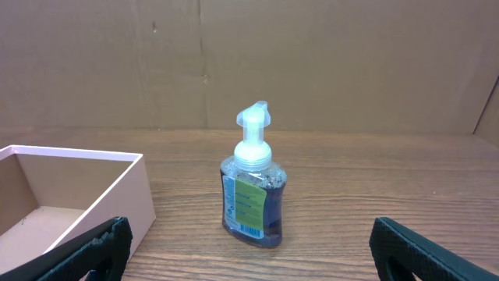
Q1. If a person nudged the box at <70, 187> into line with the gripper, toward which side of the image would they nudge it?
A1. right

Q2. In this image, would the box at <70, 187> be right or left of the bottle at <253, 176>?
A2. left

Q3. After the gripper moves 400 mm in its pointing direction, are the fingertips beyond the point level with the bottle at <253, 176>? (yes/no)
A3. Yes.

